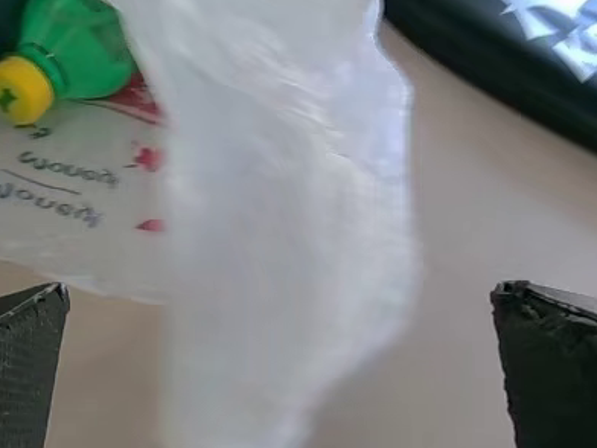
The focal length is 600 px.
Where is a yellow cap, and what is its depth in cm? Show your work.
Location: (19, 90)
Endpoints: (0, 106), (40, 71)
Size in pixels = √((40 − 0)² + (106 − 71)²) = 53 px
Actual size ≈ 2.4 cm
Depth = focal length × actual size ÷ size in pixels = 600 × 2.4 ÷ 53 = 27.2 cm
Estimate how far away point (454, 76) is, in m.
0.42
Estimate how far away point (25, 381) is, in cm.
8.3
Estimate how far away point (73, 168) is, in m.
0.30
